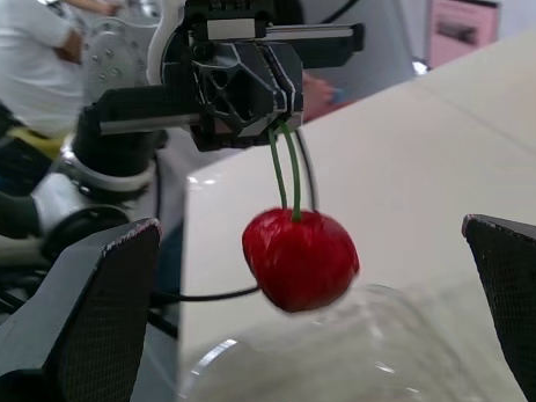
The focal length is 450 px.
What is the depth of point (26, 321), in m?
0.06
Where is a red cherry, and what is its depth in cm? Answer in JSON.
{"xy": [302, 263], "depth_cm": 11.1}
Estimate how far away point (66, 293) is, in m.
0.07
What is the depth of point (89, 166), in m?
0.32
